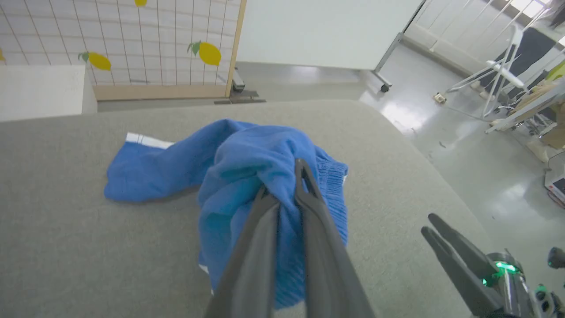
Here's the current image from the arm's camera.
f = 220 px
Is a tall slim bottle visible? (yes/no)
no

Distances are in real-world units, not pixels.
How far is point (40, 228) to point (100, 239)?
approximately 54 mm

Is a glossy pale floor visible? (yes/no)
yes

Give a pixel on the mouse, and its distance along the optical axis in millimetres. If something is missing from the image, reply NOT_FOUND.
NOT_FOUND

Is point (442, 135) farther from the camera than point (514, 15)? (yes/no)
no

